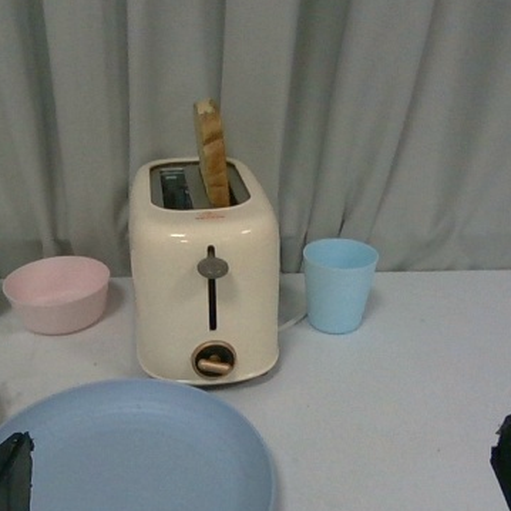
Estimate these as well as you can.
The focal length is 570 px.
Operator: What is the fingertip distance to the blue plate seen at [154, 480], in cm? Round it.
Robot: About 35 centimeters.
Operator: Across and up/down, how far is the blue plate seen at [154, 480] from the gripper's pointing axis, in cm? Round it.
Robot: 4 centimeters left / 26 centimeters down.
